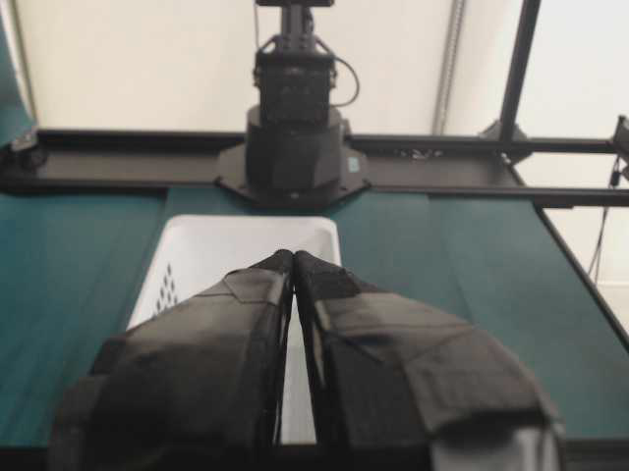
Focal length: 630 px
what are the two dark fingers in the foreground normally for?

They're used to grip and pick up objects.

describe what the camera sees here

Two dark gripper fingers reach over a white slotted bin on a teal work surface, with a black robot base mounted on a rail at the far side and pale screens behind it.

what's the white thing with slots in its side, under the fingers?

a plastic bin or basket

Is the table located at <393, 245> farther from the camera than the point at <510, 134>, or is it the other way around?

The point at <510, 134>.

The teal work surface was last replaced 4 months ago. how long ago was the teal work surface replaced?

4 months ago

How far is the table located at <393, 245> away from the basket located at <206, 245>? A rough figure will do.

25 cm.

